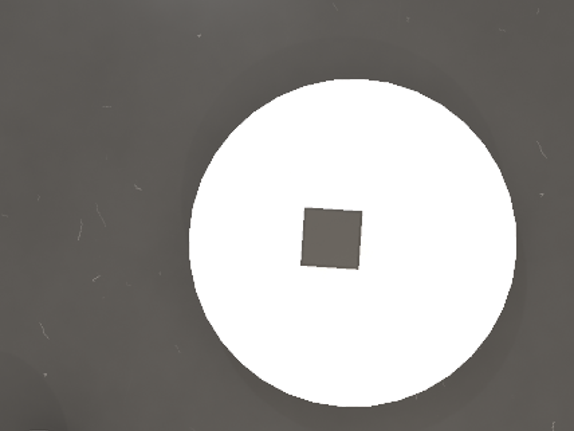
Give the depth of the block at <331, 238> relative to the camera. (in m)
0.282 m.

Estimate how far point <40, 207> lies from the block at <331, 238> in the physical scene. (in m)
0.179 m.

Let me check the distance from the plate at <407, 254> to point <303, 132>. (in m)
0.092 m.

how far is point <243, 22> from point <436, 375> in real life
(in m)
0.233 m.

If I'm looking through this camera, how far away is the plate at <407, 254>? (in m)
0.308 m.

So is point <215, 274> further from the camera than 0.2 m, would you say? Yes or no?
Yes.

